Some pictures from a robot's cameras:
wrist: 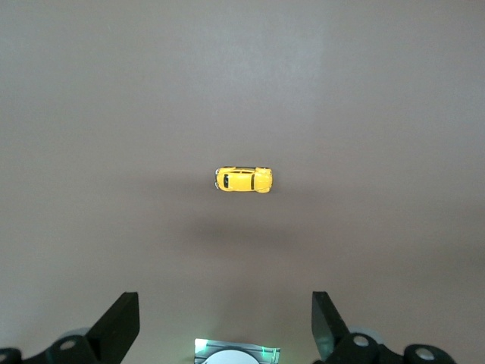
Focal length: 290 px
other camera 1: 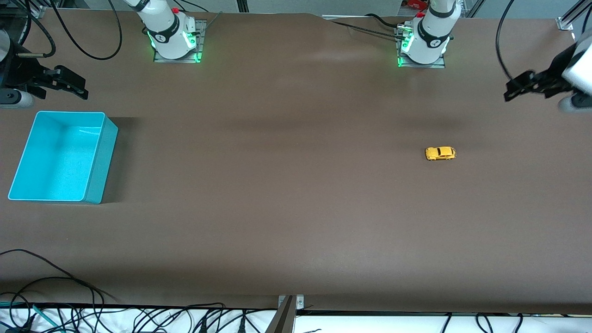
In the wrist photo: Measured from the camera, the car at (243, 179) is 54.3 cm away.
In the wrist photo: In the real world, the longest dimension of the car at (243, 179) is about 10.7 cm.
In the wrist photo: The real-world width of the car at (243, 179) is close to 4.4 cm.
